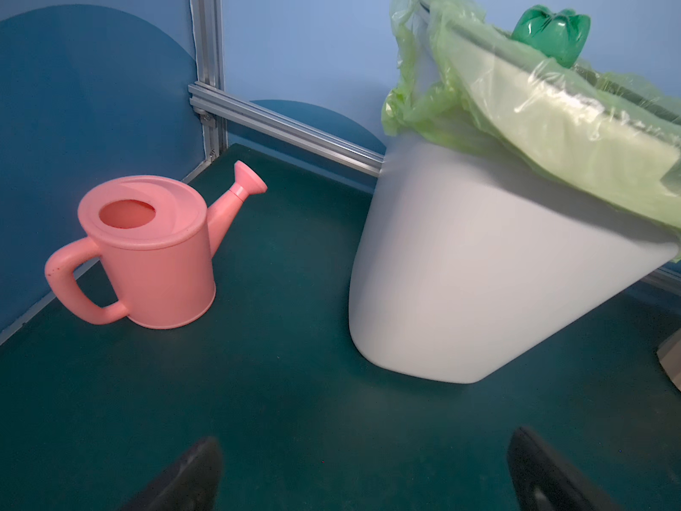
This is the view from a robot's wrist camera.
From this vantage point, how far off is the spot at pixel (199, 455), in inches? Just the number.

3.2

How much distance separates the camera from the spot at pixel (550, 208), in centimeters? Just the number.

16.5

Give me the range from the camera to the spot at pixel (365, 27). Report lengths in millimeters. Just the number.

462

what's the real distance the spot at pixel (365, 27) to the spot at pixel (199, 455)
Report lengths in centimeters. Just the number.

53.9

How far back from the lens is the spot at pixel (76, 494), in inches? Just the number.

8.4

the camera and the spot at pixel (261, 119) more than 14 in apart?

yes

